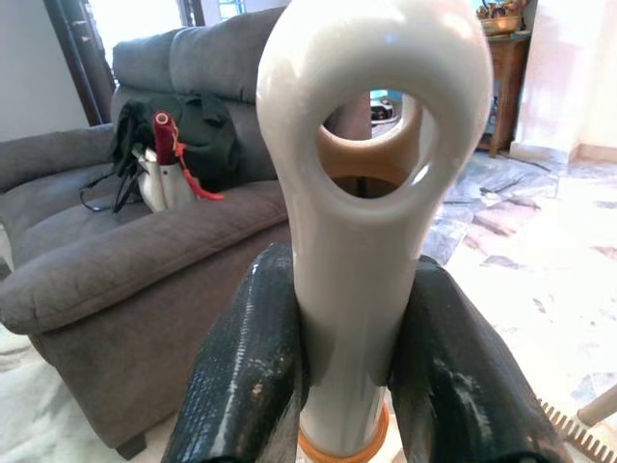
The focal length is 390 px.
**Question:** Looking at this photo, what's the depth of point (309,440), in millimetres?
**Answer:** Roughly 93 mm from the viewpoint.

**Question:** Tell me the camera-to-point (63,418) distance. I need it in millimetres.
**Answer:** 1004 mm from the camera.

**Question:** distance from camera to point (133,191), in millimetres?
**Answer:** Somewhere near 1078 mm.

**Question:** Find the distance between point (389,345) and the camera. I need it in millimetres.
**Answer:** The depth is 72 mm.

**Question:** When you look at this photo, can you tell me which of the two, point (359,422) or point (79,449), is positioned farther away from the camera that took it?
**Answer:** It's point (79,449).

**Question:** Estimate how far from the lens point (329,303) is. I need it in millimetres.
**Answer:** Close to 64 mm.

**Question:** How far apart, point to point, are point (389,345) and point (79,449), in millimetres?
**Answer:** It's about 1137 mm.

